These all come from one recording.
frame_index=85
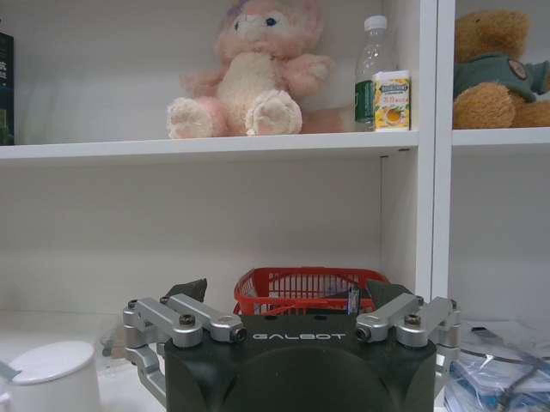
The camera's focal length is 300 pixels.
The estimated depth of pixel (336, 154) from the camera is 426mm.
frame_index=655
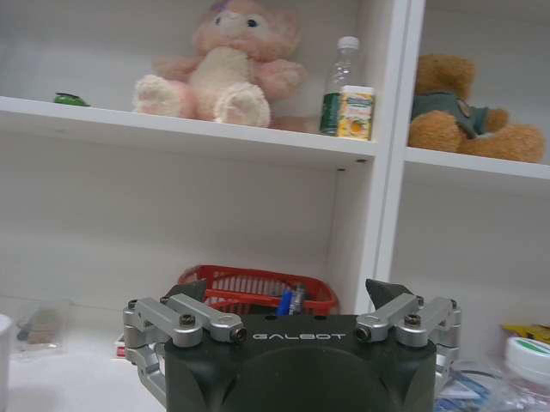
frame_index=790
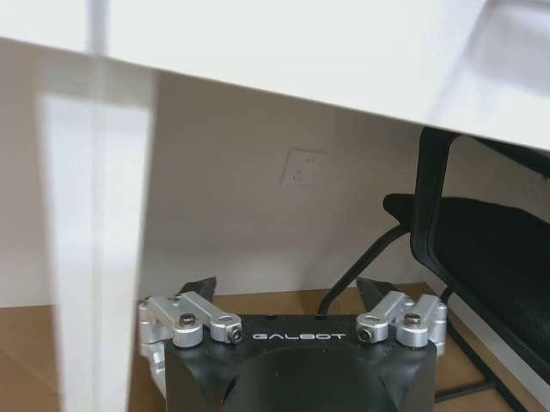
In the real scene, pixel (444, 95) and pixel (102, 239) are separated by 183mm, point to point.
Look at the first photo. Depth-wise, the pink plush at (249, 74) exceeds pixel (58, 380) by 144mm.
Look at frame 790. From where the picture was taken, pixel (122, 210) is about 149mm away.
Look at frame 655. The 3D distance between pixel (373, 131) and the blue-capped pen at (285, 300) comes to 249mm.
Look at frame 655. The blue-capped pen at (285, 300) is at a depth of 394mm.
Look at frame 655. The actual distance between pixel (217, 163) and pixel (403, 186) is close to 354mm.
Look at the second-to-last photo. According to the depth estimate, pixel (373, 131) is 383mm from the camera.
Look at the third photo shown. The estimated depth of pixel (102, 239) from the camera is 153mm.
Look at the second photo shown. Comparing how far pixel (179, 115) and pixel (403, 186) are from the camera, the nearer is pixel (179, 115).
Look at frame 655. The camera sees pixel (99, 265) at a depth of 549mm.
